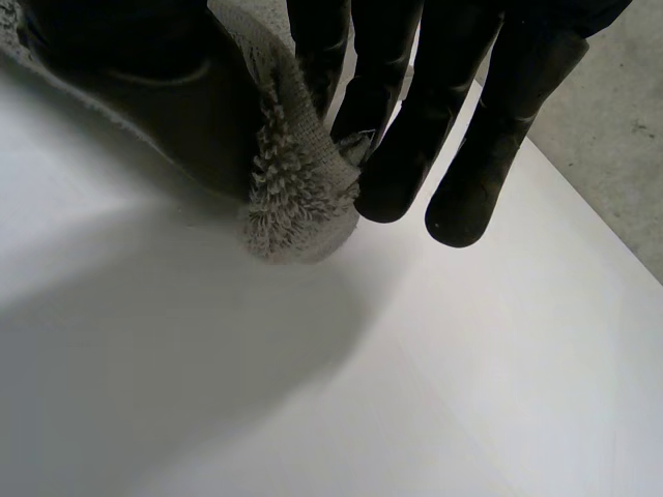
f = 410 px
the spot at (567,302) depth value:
321 millimetres
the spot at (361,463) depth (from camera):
148 millimetres
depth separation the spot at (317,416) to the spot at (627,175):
410 millimetres
